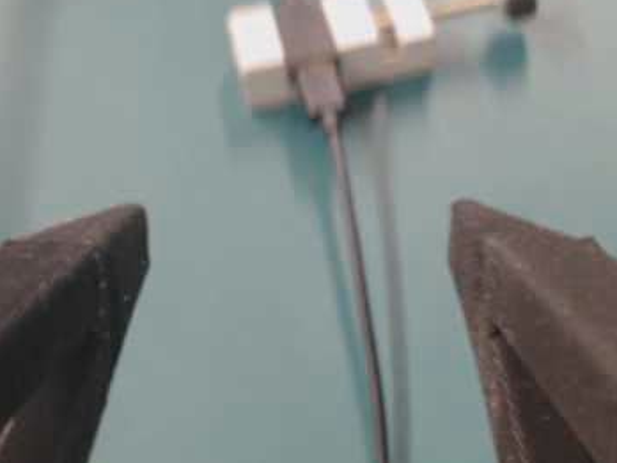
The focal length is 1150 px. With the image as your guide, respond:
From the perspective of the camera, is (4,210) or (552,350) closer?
(552,350)

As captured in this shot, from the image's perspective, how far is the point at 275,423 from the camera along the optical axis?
0.318 metres

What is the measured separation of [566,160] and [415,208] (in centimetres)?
5.0

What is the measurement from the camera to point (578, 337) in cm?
9.6

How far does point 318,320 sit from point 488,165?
0.073 meters

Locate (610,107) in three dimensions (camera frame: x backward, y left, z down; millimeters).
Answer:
(-370, -97, -40)

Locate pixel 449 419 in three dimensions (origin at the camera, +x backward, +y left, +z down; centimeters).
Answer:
(-31.7, -3.9, 5.2)

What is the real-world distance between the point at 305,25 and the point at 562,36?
89 mm

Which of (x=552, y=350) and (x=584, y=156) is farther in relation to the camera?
(x=584, y=156)

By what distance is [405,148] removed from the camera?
14.33 inches

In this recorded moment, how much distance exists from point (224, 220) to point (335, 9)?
0.251 feet

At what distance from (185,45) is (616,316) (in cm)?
31.7

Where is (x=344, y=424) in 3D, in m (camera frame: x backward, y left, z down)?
(-0.317, -0.010, 0.053)

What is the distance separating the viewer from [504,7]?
0.370 m

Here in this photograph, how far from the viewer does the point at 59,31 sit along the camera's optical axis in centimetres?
40.7

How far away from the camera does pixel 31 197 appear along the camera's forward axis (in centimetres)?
36.3

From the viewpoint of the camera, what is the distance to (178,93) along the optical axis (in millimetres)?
388

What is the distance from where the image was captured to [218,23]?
0.404 metres

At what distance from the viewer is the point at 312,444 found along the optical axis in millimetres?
313

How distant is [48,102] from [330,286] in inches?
4.73
